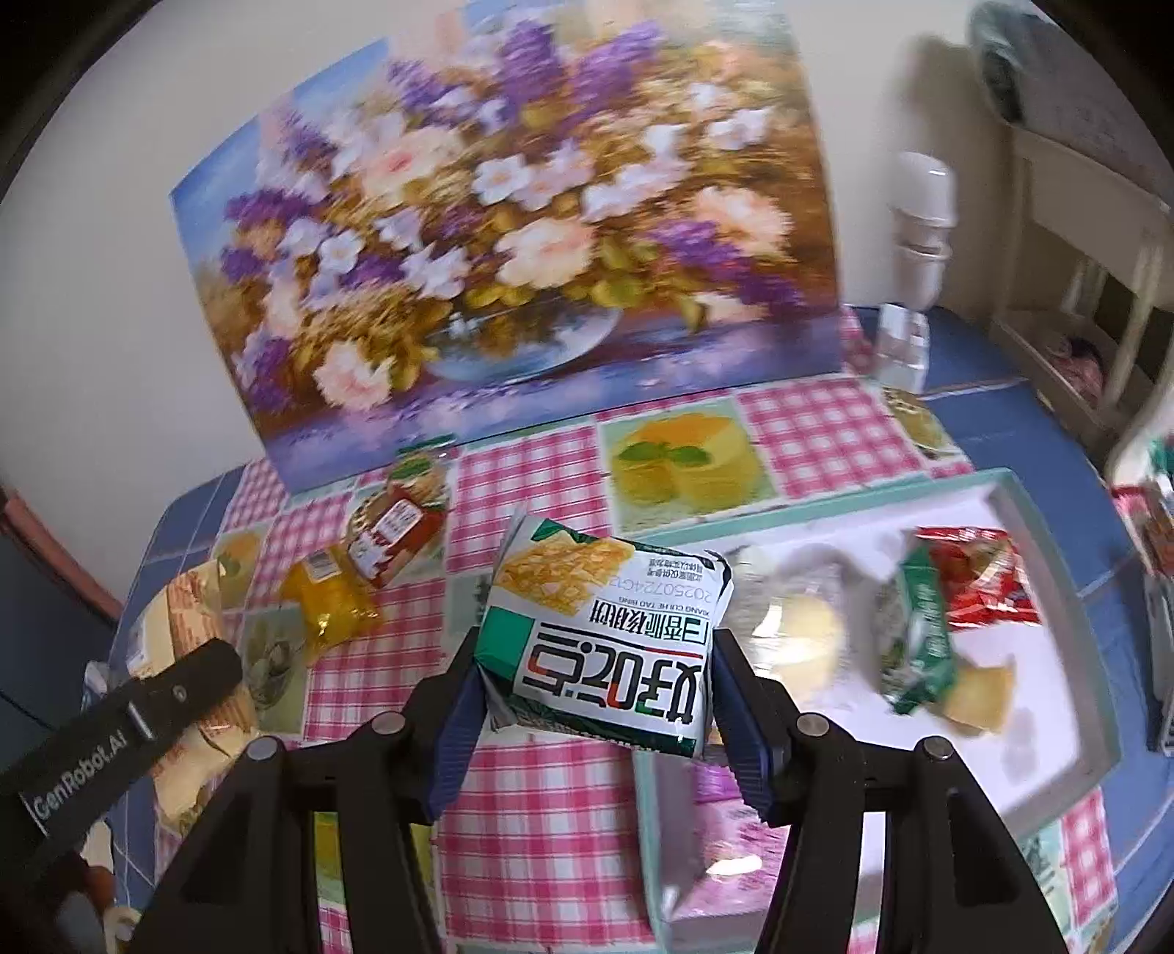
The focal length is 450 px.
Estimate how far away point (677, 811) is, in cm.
16.8
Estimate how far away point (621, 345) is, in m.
0.352
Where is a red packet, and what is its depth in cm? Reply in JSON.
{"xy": [976, 580], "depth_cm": 17.9}
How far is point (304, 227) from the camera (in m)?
0.269
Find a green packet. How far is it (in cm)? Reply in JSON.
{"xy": [918, 639], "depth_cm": 17.4}
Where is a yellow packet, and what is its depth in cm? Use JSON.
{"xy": [331, 602], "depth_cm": 27.8}
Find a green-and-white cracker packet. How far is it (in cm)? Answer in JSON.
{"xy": [610, 639], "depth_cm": 10.6}
